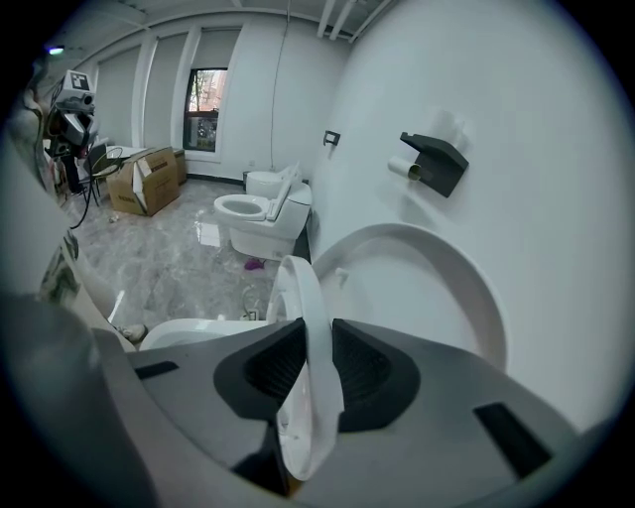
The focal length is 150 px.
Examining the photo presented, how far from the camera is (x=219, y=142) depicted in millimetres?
1792

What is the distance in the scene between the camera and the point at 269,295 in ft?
3.564

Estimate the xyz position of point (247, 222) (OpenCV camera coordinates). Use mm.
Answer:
(-539, -189, 1038)

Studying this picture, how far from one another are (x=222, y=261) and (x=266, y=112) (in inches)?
83.38

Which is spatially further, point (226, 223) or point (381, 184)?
point (226, 223)

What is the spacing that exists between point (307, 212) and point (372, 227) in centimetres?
88.6

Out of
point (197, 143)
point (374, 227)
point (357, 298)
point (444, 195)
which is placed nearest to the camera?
point (374, 227)

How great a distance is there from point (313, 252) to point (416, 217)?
1.045 m

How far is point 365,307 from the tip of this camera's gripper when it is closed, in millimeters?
154

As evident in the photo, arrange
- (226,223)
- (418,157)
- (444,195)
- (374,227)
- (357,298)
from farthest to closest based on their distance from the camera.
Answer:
(226,223) > (418,157) > (444,195) > (357,298) > (374,227)

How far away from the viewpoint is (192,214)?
1420 millimetres

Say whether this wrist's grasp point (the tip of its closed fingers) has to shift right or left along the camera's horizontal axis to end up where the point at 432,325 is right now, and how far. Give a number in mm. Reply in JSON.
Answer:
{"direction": "right", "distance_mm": 133}

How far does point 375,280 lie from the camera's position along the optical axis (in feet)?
0.744

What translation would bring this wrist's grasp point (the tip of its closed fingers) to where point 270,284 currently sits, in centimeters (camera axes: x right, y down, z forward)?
(-39.9, 23.8, 105.7)

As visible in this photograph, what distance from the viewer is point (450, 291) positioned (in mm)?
126

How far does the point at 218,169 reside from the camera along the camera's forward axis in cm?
206.2

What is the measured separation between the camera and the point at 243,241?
4.007ft

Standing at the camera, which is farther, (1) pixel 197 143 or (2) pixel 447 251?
(1) pixel 197 143

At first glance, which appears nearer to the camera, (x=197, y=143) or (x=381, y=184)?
(x=381, y=184)

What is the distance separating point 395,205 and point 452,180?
211mm

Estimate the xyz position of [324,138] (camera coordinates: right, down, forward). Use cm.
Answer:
(4.0, -99.4, 118.1)

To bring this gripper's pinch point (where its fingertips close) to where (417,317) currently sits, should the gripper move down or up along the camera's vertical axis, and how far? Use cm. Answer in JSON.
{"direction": "down", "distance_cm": 3.0}

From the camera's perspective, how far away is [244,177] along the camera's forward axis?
209.3cm

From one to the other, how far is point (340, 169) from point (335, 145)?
373 mm

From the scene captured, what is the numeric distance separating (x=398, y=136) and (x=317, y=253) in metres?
0.950

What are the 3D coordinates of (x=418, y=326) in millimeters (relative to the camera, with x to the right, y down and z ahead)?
(117, 94, 149)

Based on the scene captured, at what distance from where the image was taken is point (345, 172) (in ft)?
3.000
